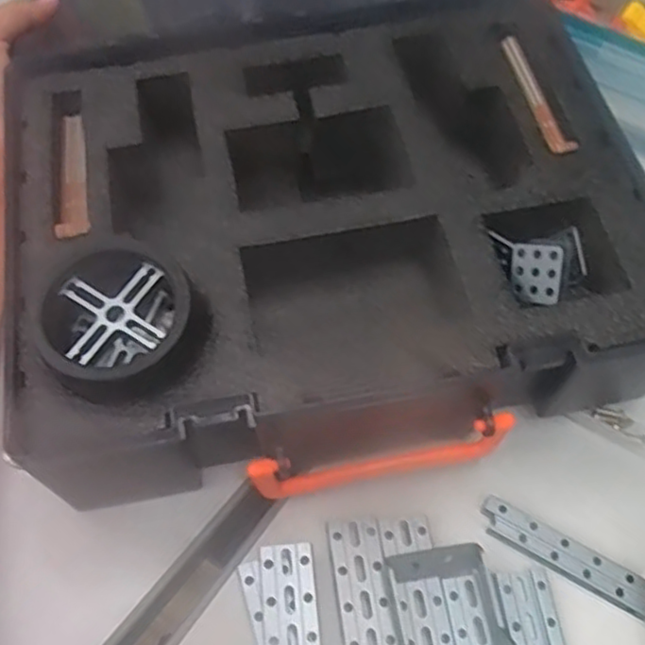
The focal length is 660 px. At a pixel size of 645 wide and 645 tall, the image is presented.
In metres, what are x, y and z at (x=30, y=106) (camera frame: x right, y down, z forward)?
(-0.154, -0.113, 0.363)

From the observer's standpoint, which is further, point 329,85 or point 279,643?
point 329,85

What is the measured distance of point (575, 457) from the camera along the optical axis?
13.01 inches

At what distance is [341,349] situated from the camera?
0.30 meters

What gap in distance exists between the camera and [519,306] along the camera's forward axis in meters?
0.29

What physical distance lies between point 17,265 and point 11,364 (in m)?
0.05

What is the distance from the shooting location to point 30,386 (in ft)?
0.91

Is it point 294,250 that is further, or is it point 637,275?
point 294,250

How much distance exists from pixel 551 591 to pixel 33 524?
24.2 centimetres

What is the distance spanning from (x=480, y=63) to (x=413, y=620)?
0.29 m

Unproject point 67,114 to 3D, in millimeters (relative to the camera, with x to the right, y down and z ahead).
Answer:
(-137, -111, 368)

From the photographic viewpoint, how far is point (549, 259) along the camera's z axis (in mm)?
297

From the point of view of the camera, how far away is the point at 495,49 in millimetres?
379

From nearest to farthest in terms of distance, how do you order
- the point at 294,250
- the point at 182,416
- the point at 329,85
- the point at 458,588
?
the point at 182,416
the point at 458,588
the point at 294,250
the point at 329,85

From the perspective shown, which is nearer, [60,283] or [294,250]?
[60,283]

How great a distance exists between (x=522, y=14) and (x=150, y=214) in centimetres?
24.1

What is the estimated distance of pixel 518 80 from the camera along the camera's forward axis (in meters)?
0.37

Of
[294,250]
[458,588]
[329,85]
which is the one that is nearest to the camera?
[458,588]

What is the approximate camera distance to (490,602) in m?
0.29

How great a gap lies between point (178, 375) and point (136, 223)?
117mm

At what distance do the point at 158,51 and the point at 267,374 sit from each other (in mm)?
210

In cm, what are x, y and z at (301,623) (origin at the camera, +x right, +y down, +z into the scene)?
(-0.9, 12.8, 27.3)

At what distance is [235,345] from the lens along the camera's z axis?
0.29 metres
